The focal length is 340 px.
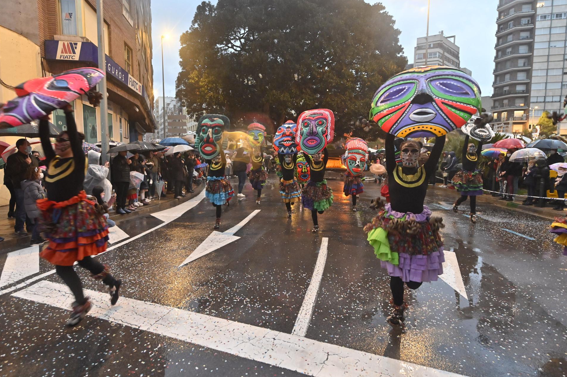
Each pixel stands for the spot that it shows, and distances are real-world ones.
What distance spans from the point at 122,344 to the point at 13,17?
13.9 metres

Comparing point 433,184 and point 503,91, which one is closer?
point 433,184

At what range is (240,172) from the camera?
12904 mm

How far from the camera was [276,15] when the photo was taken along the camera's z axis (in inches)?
927

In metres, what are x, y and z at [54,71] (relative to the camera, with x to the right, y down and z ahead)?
(-8.84, -4.50, 12.97)

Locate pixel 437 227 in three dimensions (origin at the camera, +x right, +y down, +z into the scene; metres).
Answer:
(1.52, 0.38, 3.36)

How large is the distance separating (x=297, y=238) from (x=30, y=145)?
19.2 feet

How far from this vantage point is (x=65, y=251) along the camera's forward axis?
10.8ft

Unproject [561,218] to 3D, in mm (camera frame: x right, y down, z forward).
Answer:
(3283, 358, 4057)

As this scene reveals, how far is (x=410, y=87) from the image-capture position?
3111 mm

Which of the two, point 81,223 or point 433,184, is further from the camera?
point 433,184

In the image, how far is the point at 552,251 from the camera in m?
6.23

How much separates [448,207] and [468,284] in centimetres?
748

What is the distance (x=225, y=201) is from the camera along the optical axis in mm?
7750

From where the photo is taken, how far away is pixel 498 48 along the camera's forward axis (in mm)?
65386

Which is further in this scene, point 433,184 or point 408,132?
point 433,184

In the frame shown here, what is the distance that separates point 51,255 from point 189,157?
12.2m

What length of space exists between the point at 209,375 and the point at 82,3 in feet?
53.4

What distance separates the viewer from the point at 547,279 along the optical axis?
189 inches

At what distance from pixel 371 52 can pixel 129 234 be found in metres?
23.6

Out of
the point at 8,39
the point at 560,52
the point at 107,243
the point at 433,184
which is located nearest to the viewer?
the point at 107,243

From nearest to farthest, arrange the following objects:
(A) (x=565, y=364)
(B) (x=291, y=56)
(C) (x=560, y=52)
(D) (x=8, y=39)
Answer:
1. (A) (x=565, y=364)
2. (D) (x=8, y=39)
3. (B) (x=291, y=56)
4. (C) (x=560, y=52)

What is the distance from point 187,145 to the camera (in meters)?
14.4
